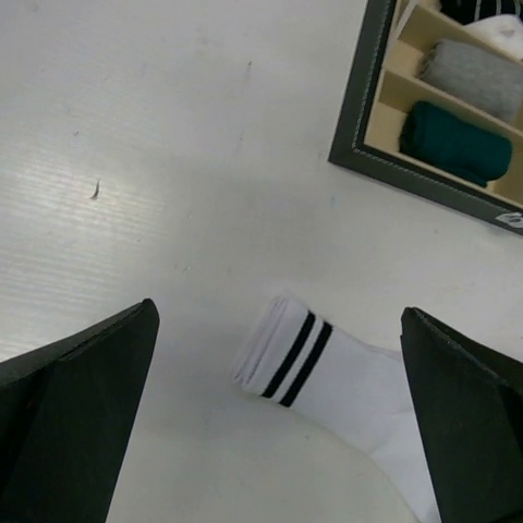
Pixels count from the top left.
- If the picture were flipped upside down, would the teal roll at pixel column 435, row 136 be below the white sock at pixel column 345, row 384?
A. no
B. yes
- B
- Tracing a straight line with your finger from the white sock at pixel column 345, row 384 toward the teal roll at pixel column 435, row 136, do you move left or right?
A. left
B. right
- B
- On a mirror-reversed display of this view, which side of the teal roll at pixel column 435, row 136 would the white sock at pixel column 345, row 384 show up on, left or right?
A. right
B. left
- A
